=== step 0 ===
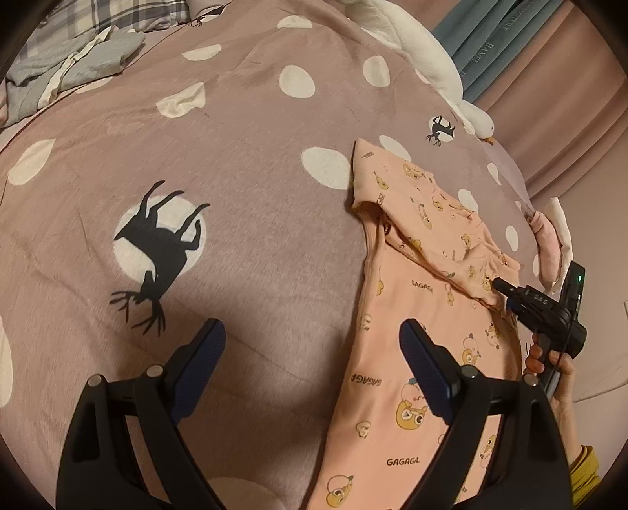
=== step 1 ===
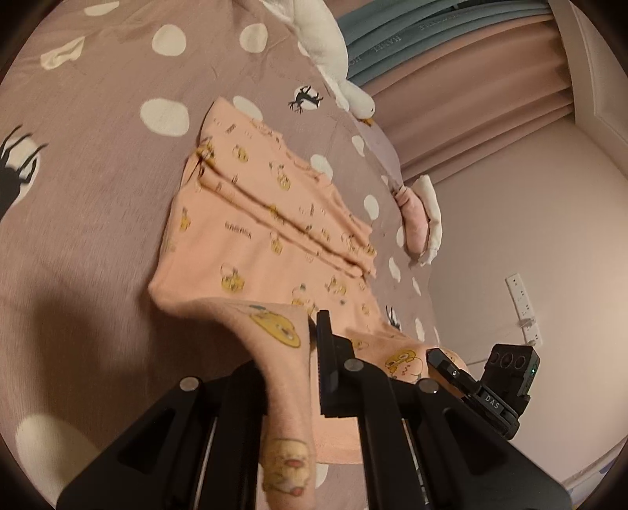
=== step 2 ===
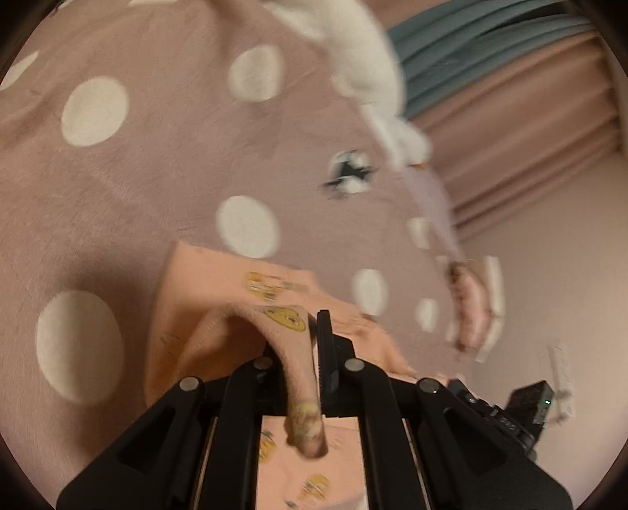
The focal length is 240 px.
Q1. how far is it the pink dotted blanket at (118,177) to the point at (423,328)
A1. 48.3 cm

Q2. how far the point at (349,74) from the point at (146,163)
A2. 34.0 cm

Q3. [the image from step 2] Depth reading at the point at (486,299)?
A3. 47.7 cm

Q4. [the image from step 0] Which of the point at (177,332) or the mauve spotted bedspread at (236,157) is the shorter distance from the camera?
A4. the point at (177,332)

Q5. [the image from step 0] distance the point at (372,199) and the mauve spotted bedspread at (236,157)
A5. 13.0 cm

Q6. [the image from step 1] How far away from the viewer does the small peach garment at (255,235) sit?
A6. 23.5 cm

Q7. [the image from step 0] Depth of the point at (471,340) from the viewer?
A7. 21.3 cm

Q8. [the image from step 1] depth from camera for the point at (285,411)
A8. 6.4 cm

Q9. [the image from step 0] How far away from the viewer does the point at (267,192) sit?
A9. 18.7 cm

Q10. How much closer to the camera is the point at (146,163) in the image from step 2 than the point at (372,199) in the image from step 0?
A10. 7.1 cm

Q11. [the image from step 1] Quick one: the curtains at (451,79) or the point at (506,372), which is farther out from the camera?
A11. the curtains at (451,79)

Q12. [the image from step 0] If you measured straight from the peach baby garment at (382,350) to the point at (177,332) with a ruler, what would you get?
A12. 13.4 cm

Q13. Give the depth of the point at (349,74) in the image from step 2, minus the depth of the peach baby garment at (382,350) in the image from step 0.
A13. 15.3 cm

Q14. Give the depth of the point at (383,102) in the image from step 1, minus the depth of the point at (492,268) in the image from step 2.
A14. 59.4 cm

